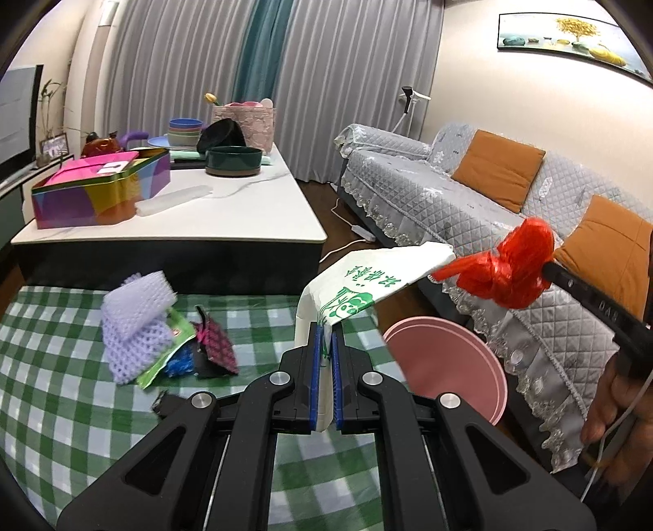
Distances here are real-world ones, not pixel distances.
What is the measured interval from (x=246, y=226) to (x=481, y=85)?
2050mm

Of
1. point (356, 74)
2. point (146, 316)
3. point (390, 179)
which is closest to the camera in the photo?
point (146, 316)

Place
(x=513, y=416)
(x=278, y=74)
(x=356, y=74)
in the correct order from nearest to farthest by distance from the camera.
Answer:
(x=513, y=416)
(x=278, y=74)
(x=356, y=74)

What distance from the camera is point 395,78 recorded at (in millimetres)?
1773

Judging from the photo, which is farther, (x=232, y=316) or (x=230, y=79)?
(x=230, y=79)

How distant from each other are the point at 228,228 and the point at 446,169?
5.528 ft

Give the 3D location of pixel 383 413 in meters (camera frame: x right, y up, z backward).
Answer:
(0.016, -0.043, -0.063)

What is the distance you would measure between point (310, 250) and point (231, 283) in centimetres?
12.1

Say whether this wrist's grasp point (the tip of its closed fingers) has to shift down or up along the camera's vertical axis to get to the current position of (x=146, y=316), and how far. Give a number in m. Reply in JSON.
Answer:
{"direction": "down", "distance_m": 0.021}

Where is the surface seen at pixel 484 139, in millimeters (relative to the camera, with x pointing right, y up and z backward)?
(945, 763, -1151)

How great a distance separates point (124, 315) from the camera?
0.207 metres

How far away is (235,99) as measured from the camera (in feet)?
5.113

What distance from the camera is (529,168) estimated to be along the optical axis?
91.2cm

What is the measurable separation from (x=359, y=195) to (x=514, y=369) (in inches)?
46.97

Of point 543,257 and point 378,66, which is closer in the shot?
point 543,257

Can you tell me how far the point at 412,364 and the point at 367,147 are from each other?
4.897ft

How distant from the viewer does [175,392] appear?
0.683 ft

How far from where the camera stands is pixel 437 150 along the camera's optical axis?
5.416 feet

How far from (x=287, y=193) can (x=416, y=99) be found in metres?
1.978

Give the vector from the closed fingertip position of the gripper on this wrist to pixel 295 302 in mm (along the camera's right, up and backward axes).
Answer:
(-46, -18, -238)

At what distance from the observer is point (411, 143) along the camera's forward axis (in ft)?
5.470

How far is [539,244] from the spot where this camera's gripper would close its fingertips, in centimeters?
18.9

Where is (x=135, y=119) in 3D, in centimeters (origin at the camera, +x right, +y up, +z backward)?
(-159.5, 122.6, -135.3)

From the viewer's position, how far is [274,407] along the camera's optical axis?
0.226 feet

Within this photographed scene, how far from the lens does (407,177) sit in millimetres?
1019

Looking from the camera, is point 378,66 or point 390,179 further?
point 378,66

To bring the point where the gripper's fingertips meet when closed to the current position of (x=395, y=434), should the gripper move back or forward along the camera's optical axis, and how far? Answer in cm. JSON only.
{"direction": "back", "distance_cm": 7.6}
